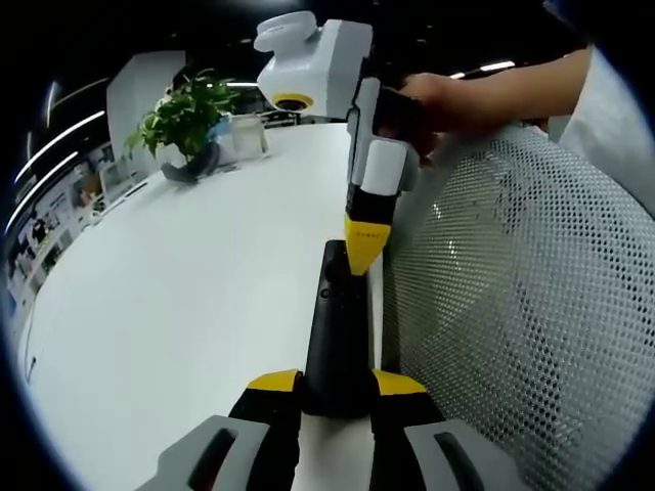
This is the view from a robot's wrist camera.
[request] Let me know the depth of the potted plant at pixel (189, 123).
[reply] 393 mm
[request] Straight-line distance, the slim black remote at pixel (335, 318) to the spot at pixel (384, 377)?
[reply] 52 mm
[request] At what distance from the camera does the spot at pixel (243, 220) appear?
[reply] 274 mm
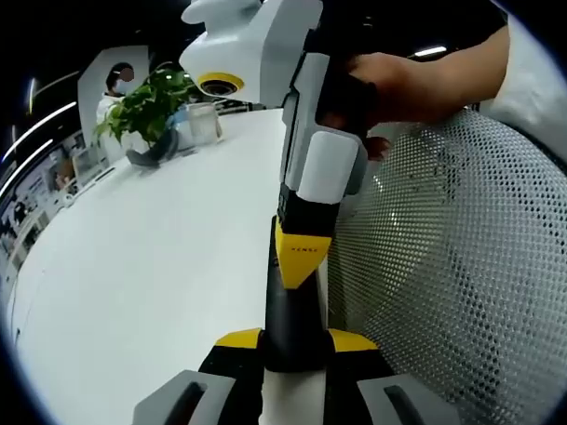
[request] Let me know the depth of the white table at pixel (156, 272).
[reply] 172 mm
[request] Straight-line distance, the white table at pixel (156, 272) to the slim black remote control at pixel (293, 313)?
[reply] 158 mm
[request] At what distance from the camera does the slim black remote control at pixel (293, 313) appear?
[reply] 103 mm
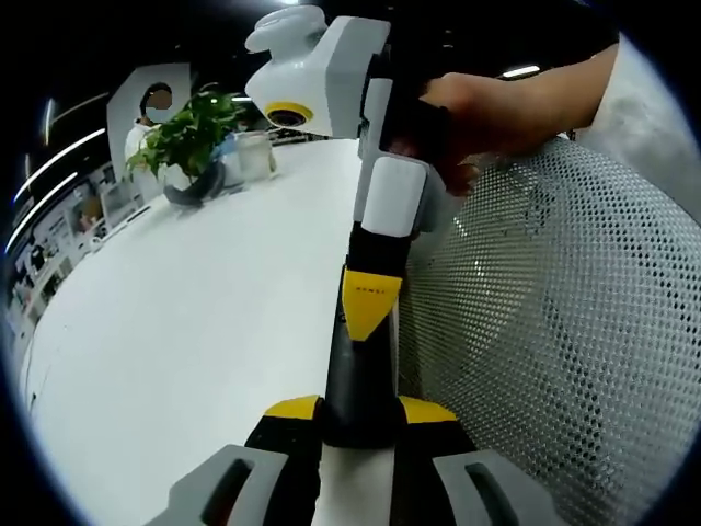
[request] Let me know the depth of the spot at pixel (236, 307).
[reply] 189 mm
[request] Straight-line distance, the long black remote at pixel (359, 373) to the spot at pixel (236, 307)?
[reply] 139 mm
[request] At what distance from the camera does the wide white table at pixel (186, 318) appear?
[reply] 177 mm
